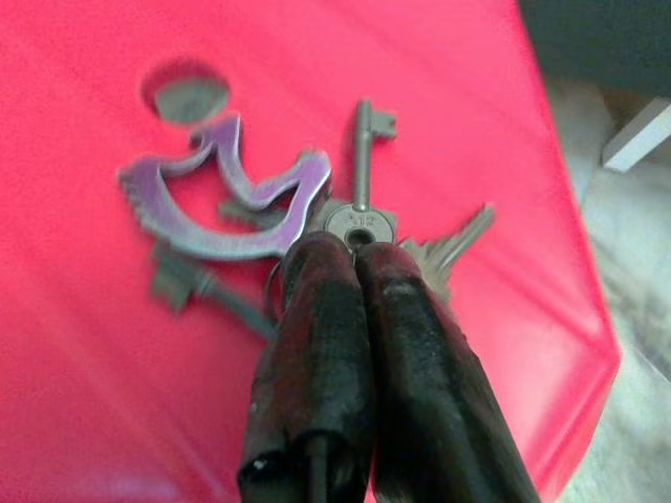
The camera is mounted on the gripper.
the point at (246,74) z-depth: 14cm.
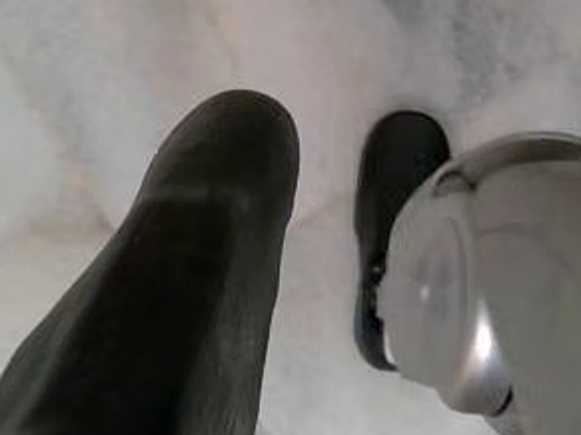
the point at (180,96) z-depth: 62cm.
